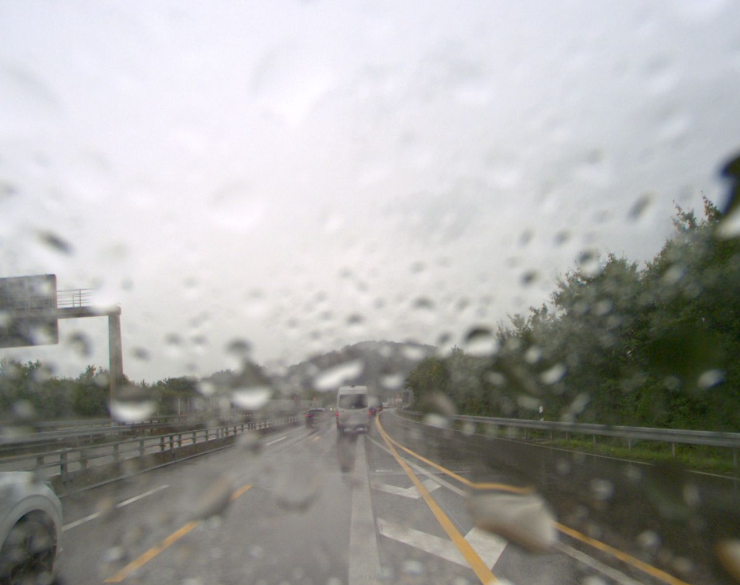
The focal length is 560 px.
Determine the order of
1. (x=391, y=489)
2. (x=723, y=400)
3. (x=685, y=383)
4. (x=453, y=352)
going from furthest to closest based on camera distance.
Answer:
(x=453, y=352), (x=685, y=383), (x=723, y=400), (x=391, y=489)

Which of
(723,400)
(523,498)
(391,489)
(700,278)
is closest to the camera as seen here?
(523,498)

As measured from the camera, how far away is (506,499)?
27.5ft

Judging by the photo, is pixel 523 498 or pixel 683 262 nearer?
pixel 523 498

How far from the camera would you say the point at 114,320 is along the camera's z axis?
32177 millimetres

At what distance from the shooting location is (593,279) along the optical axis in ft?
81.3

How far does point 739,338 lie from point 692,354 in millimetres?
1421

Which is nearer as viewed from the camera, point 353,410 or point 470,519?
point 470,519

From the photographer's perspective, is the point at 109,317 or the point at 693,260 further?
the point at 109,317

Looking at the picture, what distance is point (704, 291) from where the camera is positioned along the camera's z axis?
16.5 metres

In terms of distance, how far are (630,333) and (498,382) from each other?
723 inches

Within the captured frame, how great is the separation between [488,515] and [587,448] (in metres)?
11.8

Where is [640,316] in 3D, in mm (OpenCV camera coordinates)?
(10448, 1042, 22131)

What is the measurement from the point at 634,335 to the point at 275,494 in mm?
17948

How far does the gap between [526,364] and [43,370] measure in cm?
5906

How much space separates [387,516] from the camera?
715cm

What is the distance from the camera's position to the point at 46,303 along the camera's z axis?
33.3 m

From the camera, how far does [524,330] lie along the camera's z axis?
3370cm

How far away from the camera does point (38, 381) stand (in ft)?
212

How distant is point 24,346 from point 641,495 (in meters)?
33.7

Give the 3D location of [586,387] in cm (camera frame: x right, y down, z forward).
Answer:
(992, 437, 2546)

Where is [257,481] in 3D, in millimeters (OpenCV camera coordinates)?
(-2409, 3982, 11309)

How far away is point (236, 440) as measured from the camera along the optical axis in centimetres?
2076
